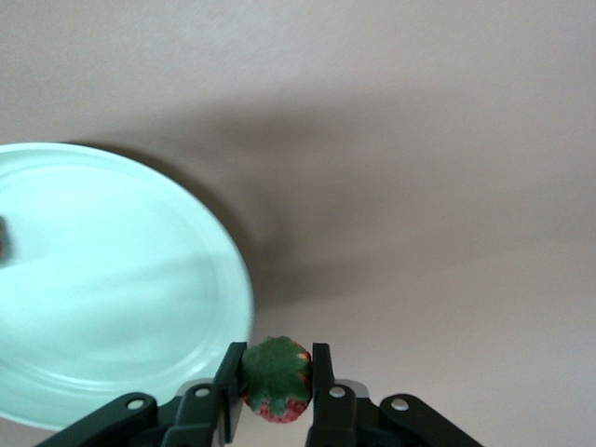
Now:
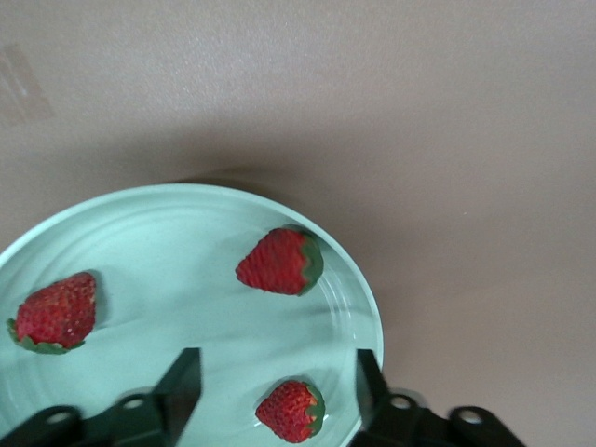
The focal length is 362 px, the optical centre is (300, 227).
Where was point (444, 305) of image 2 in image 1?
[322, 265]
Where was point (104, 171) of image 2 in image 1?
[0, 130]
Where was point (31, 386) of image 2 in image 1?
out of view
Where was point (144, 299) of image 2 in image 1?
[45, 241]
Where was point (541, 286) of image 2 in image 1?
[418, 253]
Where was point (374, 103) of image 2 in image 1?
[239, 78]
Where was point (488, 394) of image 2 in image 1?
[372, 348]
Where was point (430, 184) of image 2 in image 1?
[299, 154]
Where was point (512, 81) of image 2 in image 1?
[374, 60]
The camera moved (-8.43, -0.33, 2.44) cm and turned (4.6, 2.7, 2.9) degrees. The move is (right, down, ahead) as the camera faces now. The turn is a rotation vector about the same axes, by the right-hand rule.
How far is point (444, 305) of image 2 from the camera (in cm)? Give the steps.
Match in image 1: (322, 265)
Lens distortion: small
Without the rotation = (322, 265) rotated by (-4.6, -2.7, -2.9) degrees = (308, 294)
Parallax in x = 308 − 444 = -136 px
Pixels from centre = 308 − 300 = 8 px
Depth = (focal length × move right − pixels from centre × move ahead) ÷ parallax = (362 × (-8.43) − 8 × 2.44) ÷ (-136) = (-3051.66 − 19.52) ÷ (-136) = -3071.18 ÷ (-136) = 22.6 cm
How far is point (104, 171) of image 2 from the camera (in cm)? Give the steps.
Match in image 1: (0, 130)
Lens distortion: small
Without the rotation = (0, 130) rotated by (-4.6, -2.7, -2.9) degrees = (-28, 173)
Parallax in x = -28 − 104 = -132 px
Pixels from centre = -28 − 300 = -328 px
Depth = (focal length × move right − pixels from centre × move ahead) ÷ parallax = (362 × (-8.43) − (-328) × 2.44) ÷ (-132) = (-3051.66 − (-800.32)) ÷ (-132) = -2251.34 ÷ (-132) = 17.1 cm
